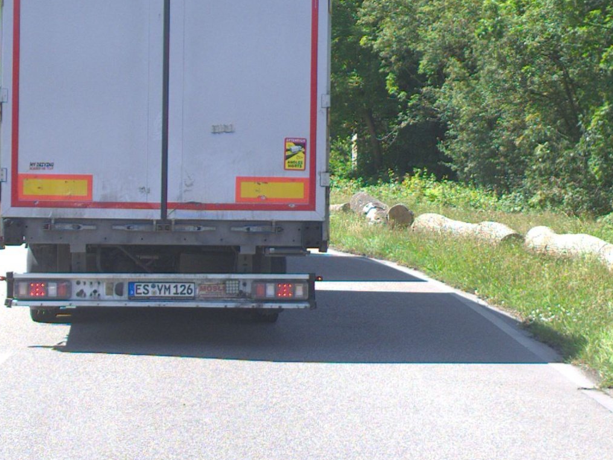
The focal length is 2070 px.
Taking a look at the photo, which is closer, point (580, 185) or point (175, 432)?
point (175, 432)

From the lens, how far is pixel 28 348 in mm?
15979

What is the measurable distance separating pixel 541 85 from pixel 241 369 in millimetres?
30146

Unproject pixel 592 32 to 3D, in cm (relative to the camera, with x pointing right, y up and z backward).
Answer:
(558, 382, -4022)

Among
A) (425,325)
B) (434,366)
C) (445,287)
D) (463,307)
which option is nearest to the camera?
(434,366)

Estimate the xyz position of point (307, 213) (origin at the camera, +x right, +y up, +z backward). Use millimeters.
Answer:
(7, 122, -15437)

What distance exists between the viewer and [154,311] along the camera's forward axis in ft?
51.5

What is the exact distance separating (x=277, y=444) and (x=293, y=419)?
3.66 ft

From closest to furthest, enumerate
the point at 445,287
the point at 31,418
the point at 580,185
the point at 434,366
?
the point at 31,418
the point at 434,366
the point at 445,287
the point at 580,185

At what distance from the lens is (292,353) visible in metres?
16.0

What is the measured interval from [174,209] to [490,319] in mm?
4987

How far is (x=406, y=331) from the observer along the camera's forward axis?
18.2m

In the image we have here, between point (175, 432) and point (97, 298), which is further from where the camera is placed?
point (97, 298)

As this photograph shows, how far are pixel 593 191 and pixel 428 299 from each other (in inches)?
869

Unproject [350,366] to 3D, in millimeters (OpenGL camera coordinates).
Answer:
(329, -999, -15283)

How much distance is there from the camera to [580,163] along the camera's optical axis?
4035 centimetres

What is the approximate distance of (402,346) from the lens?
16758 mm

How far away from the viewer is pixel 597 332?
16.5 meters

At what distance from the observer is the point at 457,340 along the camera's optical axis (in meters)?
17.4

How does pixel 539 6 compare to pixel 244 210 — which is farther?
pixel 539 6

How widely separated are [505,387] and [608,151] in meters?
26.9

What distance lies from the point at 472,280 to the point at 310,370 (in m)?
9.26

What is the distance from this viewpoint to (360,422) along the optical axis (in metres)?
12.1
